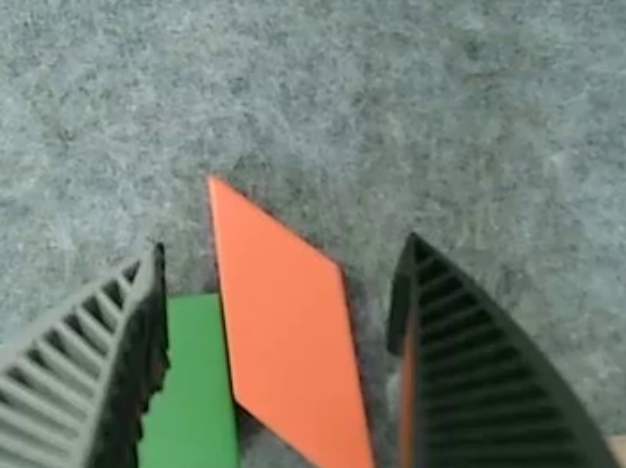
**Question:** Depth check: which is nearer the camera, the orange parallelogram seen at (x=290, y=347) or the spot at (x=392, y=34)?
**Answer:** The orange parallelogram seen at (x=290, y=347) is the nearer one.

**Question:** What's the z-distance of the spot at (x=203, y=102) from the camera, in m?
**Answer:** 0.186 m or so.

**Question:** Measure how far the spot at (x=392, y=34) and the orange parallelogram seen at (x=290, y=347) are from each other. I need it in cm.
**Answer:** roughly 8.0 cm

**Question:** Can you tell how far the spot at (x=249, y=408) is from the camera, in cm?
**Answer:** Estimated at 16.2 cm.

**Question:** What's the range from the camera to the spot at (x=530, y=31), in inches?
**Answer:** Looks like 7.7 in.

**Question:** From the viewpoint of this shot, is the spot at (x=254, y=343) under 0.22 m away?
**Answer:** Yes.

